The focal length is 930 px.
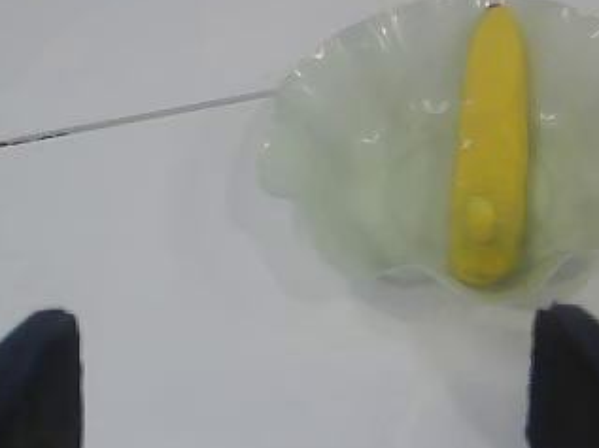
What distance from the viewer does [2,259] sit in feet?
1.787

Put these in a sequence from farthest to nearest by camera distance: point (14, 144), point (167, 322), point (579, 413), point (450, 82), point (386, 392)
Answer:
point (14, 144)
point (450, 82)
point (167, 322)
point (386, 392)
point (579, 413)

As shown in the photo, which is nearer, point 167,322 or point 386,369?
point 386,369

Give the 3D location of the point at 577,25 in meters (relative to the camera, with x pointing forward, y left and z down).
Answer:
(0.517, -0.156, -0.111)

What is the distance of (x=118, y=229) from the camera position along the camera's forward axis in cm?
54.4

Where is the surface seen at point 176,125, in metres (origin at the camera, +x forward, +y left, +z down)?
(0.592, 0.079, -0.063)

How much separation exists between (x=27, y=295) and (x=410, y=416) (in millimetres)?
225

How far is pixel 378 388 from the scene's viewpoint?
0.454m

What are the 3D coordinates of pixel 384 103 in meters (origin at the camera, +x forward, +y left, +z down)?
(0.549, -0.051, -0.072)

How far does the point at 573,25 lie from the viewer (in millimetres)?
518

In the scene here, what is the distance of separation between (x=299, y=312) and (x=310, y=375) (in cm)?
3.7

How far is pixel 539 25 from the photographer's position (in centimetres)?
52.5

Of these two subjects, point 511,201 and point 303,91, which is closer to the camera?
point 511,201

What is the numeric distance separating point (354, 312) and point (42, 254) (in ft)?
0.620

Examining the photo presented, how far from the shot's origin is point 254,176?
553 millimetres

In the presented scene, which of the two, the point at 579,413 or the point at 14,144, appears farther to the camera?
the point at 14,144

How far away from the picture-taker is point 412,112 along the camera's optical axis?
0.554 meters

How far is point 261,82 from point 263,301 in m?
0.174

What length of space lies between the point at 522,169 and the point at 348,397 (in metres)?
0.146

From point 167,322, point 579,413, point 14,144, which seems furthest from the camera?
point 14,144

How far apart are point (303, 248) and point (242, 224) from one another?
0.041 meters

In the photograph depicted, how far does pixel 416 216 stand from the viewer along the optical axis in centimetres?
51.4

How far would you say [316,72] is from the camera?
0.523m
